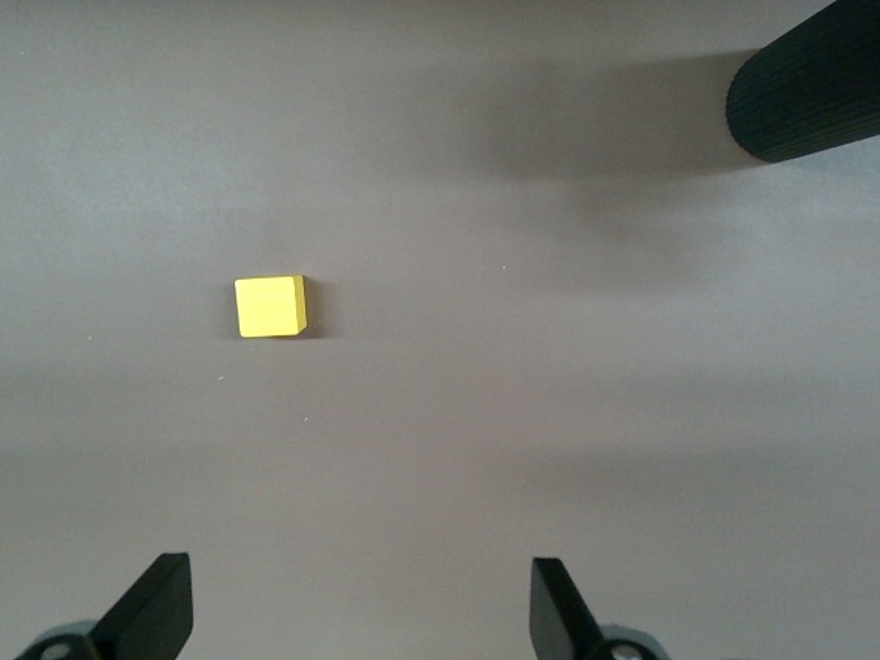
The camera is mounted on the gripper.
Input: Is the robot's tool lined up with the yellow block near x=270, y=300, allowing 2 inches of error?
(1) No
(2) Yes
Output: 1
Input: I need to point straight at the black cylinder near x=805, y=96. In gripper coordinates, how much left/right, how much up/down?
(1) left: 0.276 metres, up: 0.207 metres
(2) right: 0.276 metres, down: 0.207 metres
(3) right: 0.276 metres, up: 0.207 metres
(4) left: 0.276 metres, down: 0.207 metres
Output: 3
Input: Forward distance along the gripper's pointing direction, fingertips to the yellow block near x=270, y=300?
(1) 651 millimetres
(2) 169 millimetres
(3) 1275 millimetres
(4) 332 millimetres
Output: 4
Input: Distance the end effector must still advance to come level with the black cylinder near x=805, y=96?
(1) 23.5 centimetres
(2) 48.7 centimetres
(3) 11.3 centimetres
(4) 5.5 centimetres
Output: 1
